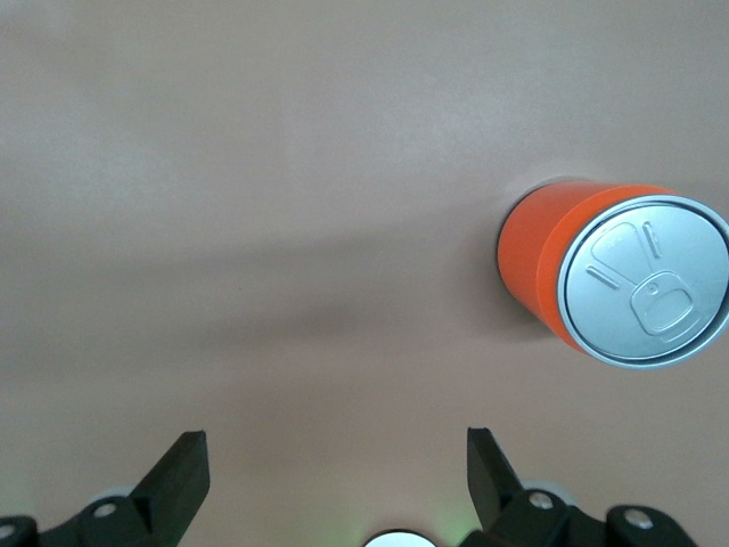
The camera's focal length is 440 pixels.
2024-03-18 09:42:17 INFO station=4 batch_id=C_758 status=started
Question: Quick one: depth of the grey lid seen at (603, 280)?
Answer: 15.7 in.

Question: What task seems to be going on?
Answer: A gripper seems to be approaching a can, perhaps to pick it up.

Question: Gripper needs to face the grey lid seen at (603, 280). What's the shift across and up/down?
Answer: Right 9.0 in; up 1.1 in.

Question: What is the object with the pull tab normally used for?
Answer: Holding a drink or food

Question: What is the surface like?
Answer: A plain, smooth greyish-beige surface

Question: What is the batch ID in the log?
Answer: C_758

